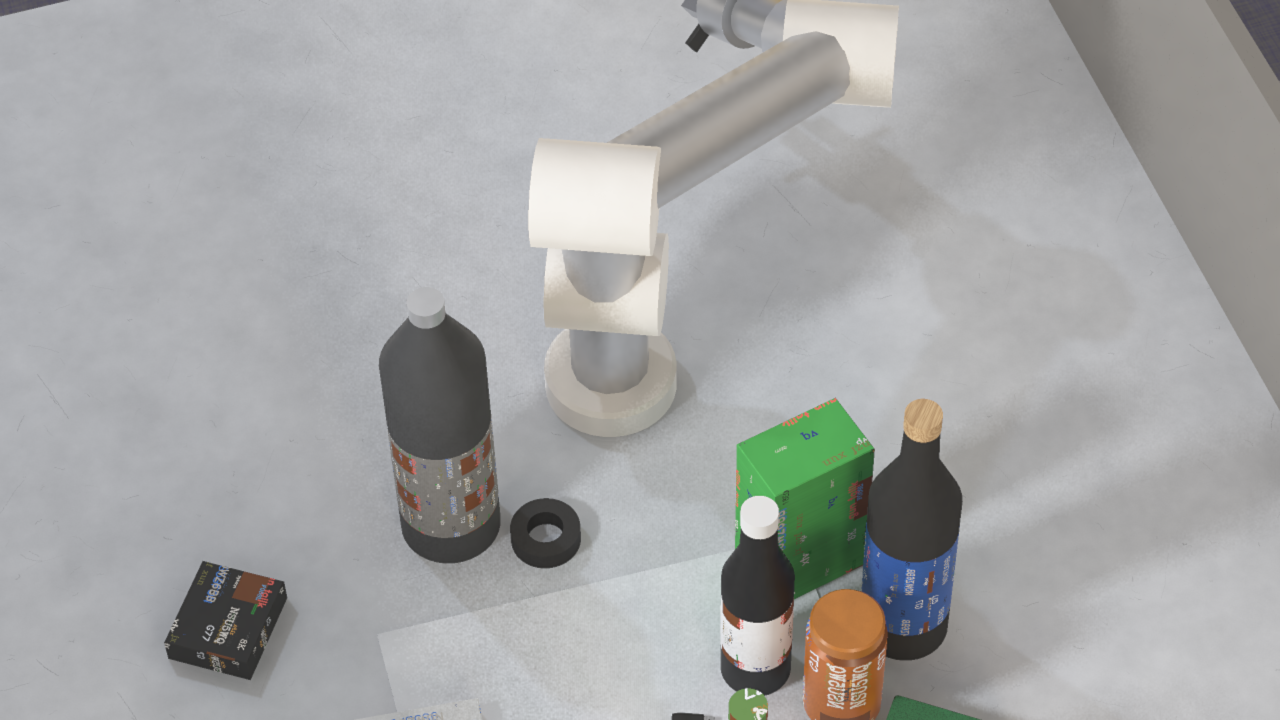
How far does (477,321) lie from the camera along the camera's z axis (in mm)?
2818

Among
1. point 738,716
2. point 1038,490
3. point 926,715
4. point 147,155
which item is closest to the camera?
point 738,716

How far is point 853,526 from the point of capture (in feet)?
8.478

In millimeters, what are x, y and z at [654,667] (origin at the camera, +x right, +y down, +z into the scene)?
(12, 261, 2584)

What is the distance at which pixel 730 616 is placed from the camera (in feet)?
8.152

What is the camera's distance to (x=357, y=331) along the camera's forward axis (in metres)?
2.813

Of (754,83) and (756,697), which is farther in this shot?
(754,83)

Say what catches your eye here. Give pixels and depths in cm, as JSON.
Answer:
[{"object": "bottle", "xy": [757, 604], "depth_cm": 245.4}]

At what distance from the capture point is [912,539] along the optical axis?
2.442 m

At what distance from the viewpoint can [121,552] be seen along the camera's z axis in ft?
8.751

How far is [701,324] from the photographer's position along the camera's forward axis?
9.224 feet

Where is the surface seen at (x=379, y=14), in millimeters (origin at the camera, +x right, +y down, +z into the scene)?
(-262, -347, 3059)

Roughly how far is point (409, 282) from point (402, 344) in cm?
39.2

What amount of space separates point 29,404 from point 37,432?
0.110ft

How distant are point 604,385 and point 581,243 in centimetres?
26.4

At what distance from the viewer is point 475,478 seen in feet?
8.439

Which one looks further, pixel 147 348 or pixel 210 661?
pixel 147 348

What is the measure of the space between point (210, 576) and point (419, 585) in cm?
18.0
